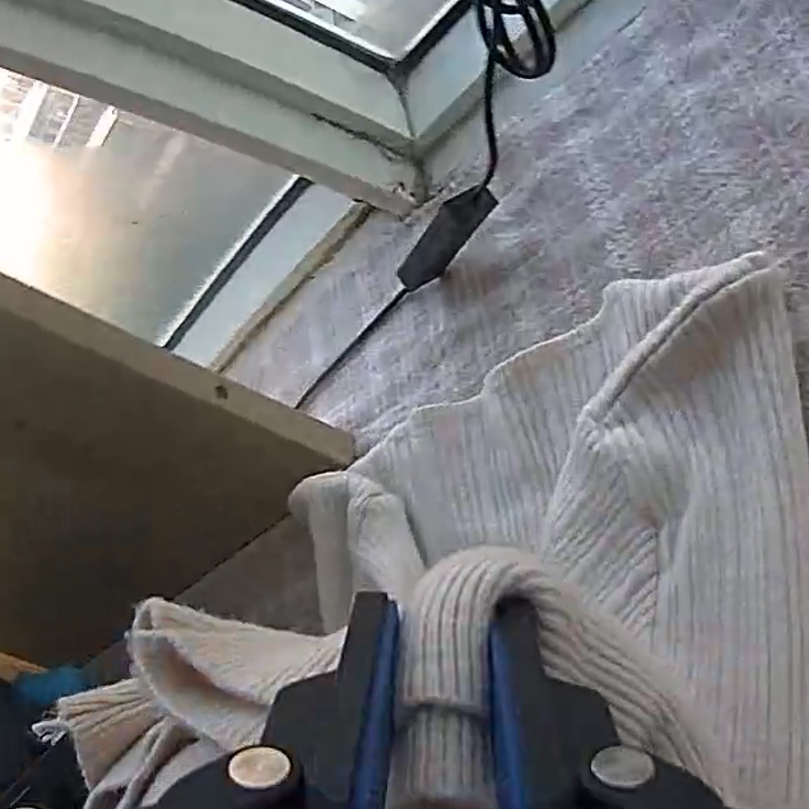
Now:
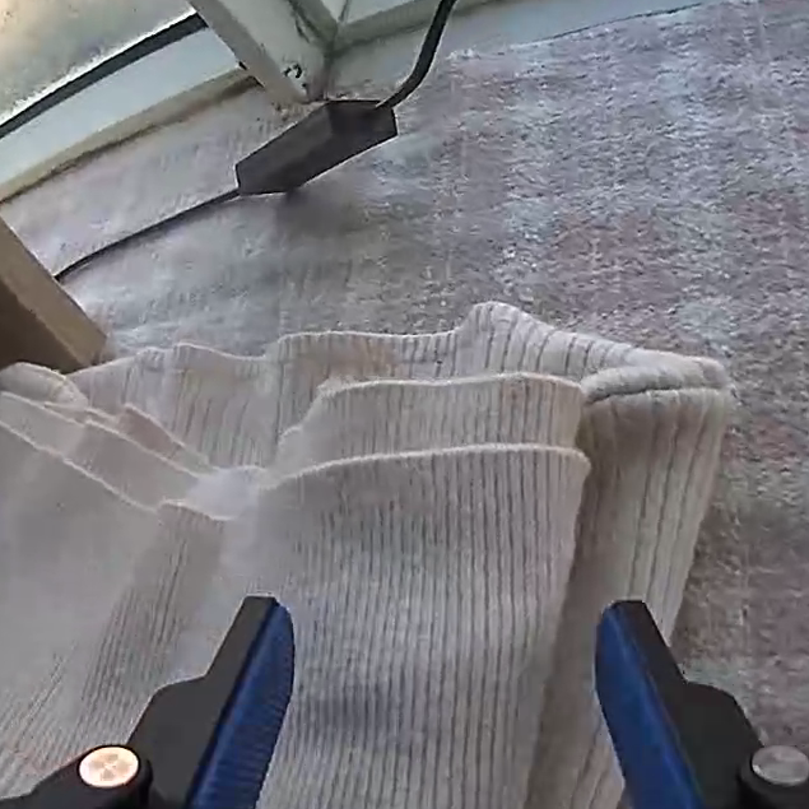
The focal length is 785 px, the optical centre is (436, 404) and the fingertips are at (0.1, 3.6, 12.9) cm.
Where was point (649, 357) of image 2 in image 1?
[718, 269]
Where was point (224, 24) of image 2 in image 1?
[328, 177]
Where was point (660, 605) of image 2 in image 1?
[791, 414]
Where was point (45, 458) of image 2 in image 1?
[359, 526]
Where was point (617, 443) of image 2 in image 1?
[717, 331]
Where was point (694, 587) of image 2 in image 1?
[808, 395]
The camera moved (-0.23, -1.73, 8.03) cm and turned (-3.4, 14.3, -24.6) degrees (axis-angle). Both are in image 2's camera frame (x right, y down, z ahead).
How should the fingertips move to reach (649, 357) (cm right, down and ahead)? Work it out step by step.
Same point in image 1: (718, 269)
Lens distortion: too large to triangulate
Estimated depth ~ 15.4 cm
Right of the camera = (x - centre x) * depth / focal length = (649 - 436) * 15.4 / 785 = 4.2 cm
Down from the camera = (y - centre y) * depth / focal length = (357 - 404) * 15.4 / 785 = -0.9 cm
Offset = (right, down, depth) - fingertips = (4.2, -0.9, 15.4) - (0.1, 3.6, 12.9) = (4.1, -4.5, 2.5) cm
If I closed now, would that point be between the fingertips? no
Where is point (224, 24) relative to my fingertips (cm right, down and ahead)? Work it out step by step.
Same point in image 1: (328, 177)
Lens distortion: too large to triangulate
Estimated depth ~ 25.4 cm
Right of the camera ~ -7.7 cm
Down from the camera ~ -13.8 cm
Offset = (right, down, depth) - fingertips = (-7.7, -13.8, 25.4) - (0.1, 3.6, 12.9) = (-7.8, -17.4, 12.5) cm
If I closed now, would that point be between the fingertips? no
